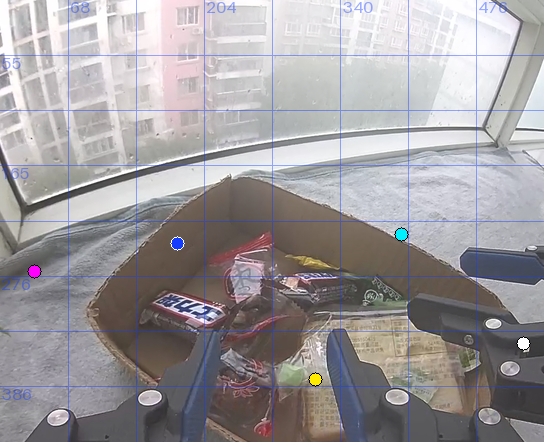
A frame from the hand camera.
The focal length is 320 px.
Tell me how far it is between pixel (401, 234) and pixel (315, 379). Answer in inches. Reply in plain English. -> The vector from pixel (401, 234) to pixel (315, 379) has a length of 8.2 inches.
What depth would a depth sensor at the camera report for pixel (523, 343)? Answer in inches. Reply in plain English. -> Seen from the camera, pixel (523, 343) lies at a depth of 3.1 inches.
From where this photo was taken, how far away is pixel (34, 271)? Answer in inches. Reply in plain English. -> Pixel (34, 271) has a depth from the camera of 9.5 inches.
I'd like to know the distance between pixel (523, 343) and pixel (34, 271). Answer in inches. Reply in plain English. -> The vector from pixel (523, 343) to pixel (34, 271) has a length of 14.1 inches.
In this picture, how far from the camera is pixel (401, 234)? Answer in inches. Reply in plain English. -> The depth of pixel (401, 234) is 12.7 inches.
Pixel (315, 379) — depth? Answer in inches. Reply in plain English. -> As far as I can tell, pixel (315, 379) is 6.5 inches from the camera.
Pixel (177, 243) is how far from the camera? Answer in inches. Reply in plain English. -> The distance from the camera to pixel (177, 243) is 9.0 inches.
